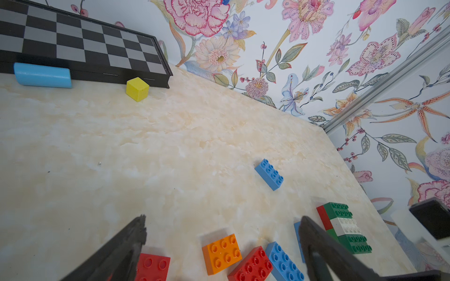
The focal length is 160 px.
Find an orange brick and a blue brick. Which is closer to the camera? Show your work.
Orange brick: at (221, 253), depth: about 21.2 cm
Blue brick: at (269, 174), depth: about 35.3 cm
Compare the depths: 21.2 < 35.3
Answer: orange brick
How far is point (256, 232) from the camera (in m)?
0.28
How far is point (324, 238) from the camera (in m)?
0.07
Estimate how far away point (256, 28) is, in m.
0.45
